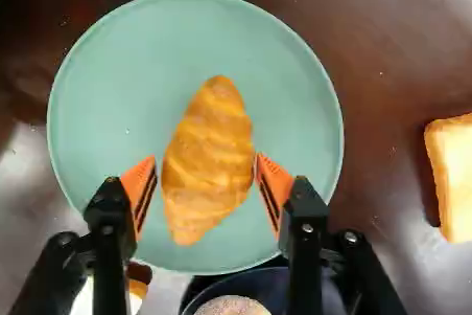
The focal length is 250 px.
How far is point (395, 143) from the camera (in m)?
0.214
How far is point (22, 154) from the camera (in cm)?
25.8
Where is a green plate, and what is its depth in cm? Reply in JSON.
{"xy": [109, 72], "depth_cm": 20.7}
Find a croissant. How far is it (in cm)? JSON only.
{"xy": [211, 145], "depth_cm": 16.2}
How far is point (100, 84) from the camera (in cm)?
21.0
